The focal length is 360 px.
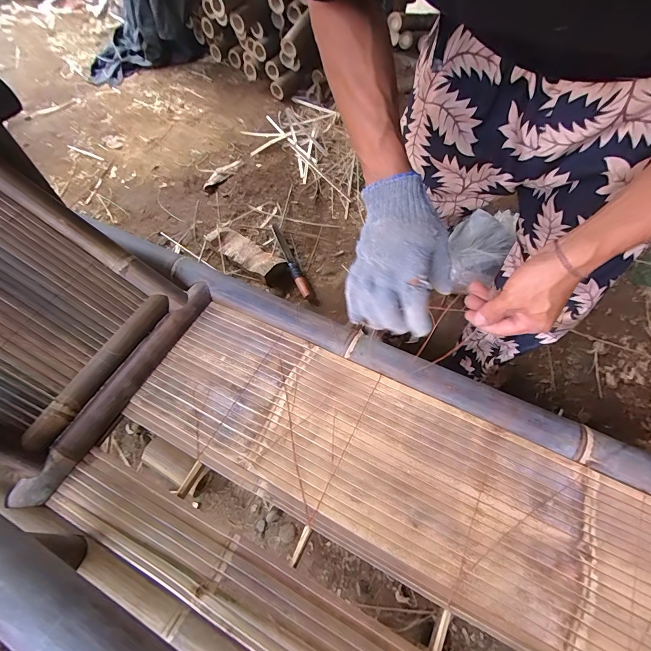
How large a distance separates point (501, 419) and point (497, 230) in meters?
0.720

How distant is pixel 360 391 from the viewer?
25.59 inches

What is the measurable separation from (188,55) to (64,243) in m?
1.874

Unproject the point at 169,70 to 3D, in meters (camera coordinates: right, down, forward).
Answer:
(-0.836, -1.363, 1.904)

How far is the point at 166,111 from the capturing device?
1.718 metres

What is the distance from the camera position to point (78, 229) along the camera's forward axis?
69.2 cm

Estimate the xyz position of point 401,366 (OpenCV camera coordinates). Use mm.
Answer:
(140, 76, 659)

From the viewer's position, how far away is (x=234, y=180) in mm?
1461

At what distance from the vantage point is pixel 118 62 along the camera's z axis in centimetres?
195.6

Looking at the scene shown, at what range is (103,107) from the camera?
177.7 cm

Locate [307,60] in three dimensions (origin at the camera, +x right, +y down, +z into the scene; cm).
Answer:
(-8.7, -127.0, 171.0)

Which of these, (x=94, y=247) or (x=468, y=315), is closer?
(x=468, y=315)

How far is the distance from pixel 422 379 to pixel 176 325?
49.1 centimetres

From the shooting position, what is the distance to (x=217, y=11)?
1.489 metres

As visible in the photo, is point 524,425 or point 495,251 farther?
point 495,251

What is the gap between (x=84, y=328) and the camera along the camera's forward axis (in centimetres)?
65.5

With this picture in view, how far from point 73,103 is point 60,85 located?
0.855 feet

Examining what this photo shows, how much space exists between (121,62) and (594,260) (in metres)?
2.524

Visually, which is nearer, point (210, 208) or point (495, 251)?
point (495, 251)

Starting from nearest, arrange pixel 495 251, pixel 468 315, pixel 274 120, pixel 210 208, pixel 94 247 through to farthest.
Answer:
1. pixel 468 315
2. pixel 94 247
3. pixel 495 251
4. pixel 210 208
5. pixel 274 120

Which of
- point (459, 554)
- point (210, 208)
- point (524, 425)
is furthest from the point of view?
point (210, 208)

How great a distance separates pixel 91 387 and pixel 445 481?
632 millimetres

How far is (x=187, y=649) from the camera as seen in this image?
0.465 meters
